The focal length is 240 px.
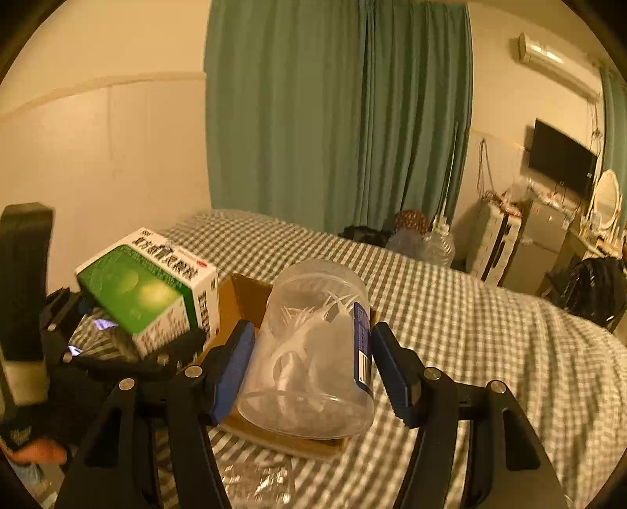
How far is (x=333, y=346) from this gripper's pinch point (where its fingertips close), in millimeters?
37

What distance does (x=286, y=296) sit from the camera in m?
0.118

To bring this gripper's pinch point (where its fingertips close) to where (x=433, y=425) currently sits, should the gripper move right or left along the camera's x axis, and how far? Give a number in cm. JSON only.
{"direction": "right", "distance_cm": 3.2}

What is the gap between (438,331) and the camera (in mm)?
368

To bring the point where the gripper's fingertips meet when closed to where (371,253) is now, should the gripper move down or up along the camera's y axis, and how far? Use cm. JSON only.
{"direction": "up", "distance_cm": 5.9}

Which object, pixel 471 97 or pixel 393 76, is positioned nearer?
pixel 471 97

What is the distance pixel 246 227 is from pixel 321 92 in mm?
1068

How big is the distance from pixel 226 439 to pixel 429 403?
0.290 m

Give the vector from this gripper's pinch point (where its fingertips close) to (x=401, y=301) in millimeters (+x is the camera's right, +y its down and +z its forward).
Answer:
(164, 35, 297)

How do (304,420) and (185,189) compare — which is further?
(185,189)

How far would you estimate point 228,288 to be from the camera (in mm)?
339

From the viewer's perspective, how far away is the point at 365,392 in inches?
3.21

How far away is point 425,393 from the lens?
0.068 meters

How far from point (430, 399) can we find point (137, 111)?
75.8 centimetres

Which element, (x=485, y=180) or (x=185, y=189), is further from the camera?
(x=485, y=180)

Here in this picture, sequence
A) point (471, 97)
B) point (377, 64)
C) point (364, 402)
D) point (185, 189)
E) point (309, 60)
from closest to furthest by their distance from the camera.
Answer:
point (364, 402) → point (185, 189) → point (309, 60) → point (471, 97) → point (377, 64)

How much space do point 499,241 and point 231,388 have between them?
5.772 feet

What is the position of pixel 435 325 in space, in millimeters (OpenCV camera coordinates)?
(216, 110, 379)

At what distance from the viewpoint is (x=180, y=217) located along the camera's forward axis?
2.219ft

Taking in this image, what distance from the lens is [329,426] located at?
3.42 inches

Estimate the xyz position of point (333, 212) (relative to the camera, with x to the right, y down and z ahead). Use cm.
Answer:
(15.4, -37.4, 176.6)

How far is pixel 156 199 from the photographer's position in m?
0.580

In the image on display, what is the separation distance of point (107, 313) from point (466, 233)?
86.38 inches

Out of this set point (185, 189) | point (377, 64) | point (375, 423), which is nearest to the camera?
point (375, 423)

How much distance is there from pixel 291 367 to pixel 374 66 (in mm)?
2291

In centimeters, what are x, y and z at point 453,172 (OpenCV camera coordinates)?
(116.3, -74.9, 164.9)

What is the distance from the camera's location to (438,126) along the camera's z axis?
1.577 meters
